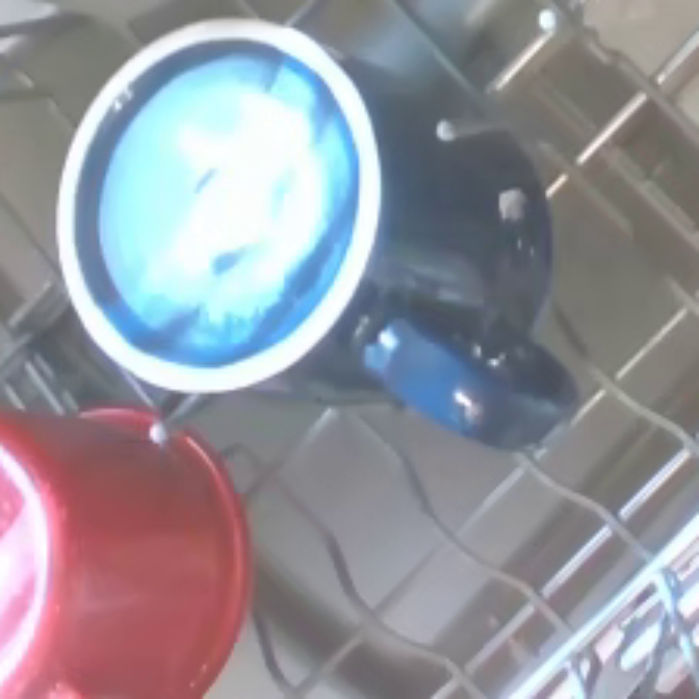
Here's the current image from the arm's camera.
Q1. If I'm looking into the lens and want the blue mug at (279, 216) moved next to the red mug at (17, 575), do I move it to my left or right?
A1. Right.

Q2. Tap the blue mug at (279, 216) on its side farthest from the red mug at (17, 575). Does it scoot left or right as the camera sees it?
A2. Left.

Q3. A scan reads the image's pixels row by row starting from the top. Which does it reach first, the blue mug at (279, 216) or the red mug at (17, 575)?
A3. The blue mug.

